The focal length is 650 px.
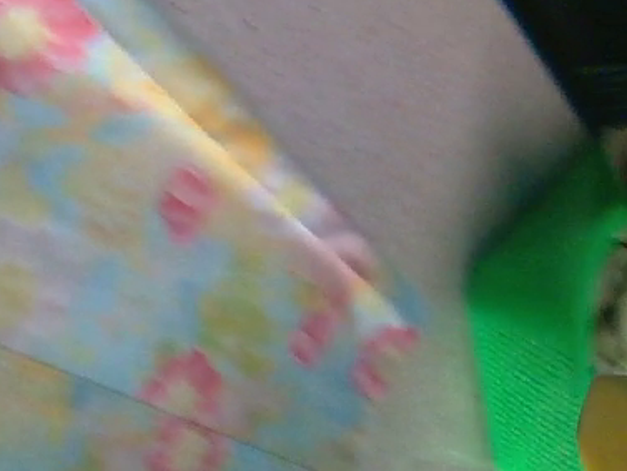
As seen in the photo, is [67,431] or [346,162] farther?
[346,162]

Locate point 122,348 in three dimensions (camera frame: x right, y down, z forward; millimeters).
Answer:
(-79, 47, 267)

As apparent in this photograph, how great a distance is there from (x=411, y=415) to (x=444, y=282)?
0.306ft

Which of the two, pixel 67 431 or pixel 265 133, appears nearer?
pixel 67 431

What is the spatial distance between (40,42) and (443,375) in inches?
14.43

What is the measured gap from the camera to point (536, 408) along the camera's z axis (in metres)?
0.478

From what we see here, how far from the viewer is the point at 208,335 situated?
11.96 inches

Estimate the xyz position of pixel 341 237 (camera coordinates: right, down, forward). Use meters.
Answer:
(0.015, 0.000, 0.375)

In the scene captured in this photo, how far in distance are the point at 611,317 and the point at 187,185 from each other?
352 millimetres

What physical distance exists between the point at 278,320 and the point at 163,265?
84 mm

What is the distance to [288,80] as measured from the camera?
32.8 cm

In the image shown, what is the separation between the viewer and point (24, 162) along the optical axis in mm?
224

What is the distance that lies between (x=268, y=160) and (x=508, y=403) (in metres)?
0.290

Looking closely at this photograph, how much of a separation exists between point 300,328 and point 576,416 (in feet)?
0.694

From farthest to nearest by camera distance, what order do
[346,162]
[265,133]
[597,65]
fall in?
[597,65] > [346,162] > [265,133]

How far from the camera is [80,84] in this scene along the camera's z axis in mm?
237

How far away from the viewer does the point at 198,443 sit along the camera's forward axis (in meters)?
0.307

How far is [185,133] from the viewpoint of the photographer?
0.917ft

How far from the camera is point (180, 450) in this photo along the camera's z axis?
0.298 m

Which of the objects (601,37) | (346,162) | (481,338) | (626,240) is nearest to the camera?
(346,162)

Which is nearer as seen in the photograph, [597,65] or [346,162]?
[346,162]

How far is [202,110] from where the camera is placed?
0.936 feet

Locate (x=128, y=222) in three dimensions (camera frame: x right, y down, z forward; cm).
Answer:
(-7.6, -0.5, 26.2)
